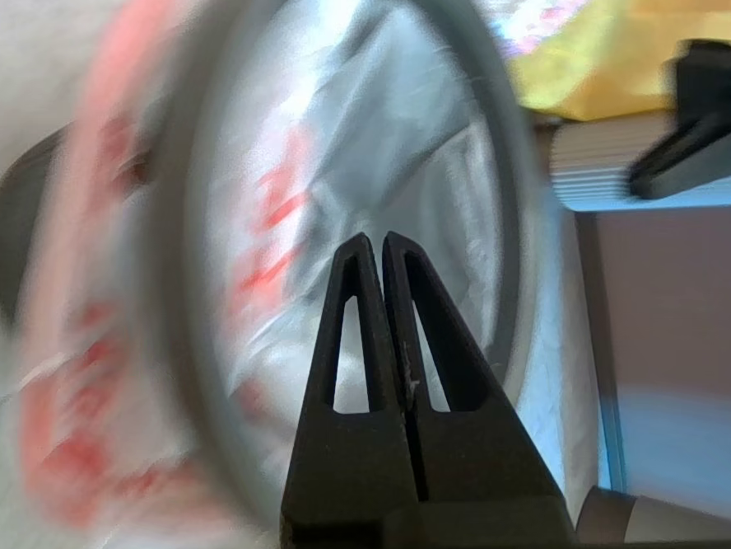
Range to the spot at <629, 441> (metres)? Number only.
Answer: 1.209
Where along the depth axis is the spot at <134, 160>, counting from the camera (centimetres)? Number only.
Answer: 15.2
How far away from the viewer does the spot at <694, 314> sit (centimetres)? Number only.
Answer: 104.2
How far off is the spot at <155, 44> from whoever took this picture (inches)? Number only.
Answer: 6.1
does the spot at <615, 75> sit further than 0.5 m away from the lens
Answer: yes
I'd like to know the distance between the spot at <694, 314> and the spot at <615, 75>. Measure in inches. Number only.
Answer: 21.3
